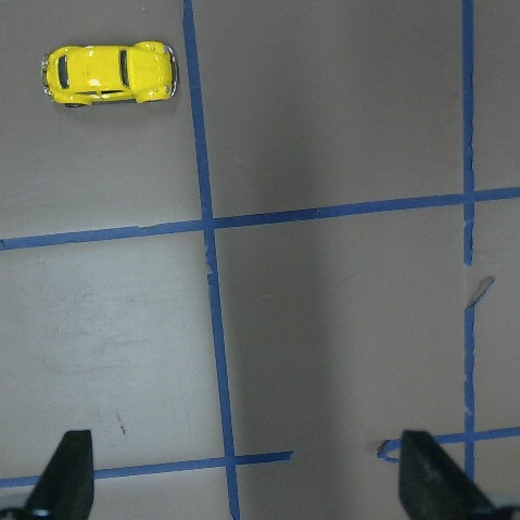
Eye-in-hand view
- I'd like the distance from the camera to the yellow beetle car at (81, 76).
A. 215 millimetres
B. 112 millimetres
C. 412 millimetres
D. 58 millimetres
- C
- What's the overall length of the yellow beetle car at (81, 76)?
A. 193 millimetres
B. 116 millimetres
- B
